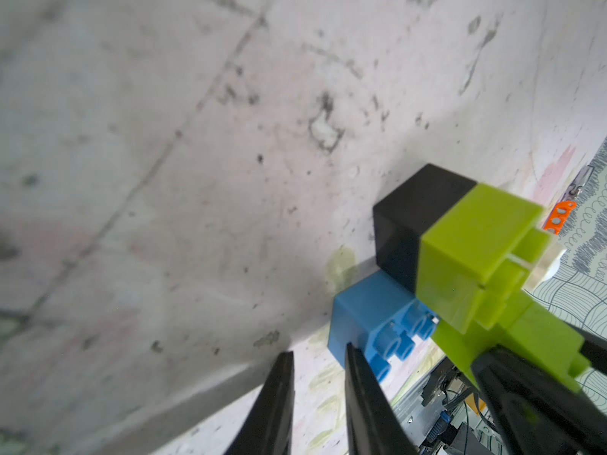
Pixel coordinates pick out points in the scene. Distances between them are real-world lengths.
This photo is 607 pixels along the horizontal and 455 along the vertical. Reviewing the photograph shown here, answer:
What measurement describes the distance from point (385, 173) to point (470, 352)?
83 mm

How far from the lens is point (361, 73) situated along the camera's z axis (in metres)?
0.059

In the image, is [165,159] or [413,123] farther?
[413,123]

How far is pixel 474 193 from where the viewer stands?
0.080 meters

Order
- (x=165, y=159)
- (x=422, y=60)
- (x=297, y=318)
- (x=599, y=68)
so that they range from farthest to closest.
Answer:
(x=599, y=68) → (x=297, y=318) → (x=422, y=60) → (x=165, y=159)

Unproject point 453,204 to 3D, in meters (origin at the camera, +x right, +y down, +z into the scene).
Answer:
(0.049, -0.007, 0.079)

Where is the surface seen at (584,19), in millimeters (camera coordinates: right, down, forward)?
(144, -100, 119)

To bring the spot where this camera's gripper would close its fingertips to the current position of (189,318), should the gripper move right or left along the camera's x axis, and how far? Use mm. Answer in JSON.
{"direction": "left", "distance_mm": 33}

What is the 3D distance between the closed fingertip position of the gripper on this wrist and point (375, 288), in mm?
34

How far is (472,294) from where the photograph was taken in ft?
0.229

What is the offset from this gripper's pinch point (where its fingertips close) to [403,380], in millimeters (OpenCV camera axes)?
(89, 87, 142)

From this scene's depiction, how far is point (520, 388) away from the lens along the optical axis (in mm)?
85

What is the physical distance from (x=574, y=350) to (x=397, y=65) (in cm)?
11.1

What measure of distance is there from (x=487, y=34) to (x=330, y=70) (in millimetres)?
67

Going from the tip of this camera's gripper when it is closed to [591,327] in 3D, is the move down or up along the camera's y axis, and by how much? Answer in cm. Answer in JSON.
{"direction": "down", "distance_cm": 13.9}

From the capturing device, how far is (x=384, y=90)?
2.56 inches

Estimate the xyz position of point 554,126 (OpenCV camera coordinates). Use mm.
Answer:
(182, -69, 171)

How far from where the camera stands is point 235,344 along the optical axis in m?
0.077

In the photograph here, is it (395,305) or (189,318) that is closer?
(189,318)

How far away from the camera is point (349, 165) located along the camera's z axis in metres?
0.070

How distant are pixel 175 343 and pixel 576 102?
28.6 cm

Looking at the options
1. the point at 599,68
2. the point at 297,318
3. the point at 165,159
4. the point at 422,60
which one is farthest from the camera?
the point at 599,68

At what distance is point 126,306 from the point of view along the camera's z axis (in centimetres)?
5.3

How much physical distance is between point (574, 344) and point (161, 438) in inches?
5.53

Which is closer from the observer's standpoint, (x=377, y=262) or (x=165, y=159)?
(x=165, y=159)

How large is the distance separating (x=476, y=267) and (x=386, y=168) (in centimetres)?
3.7

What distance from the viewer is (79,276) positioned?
0.046 meters
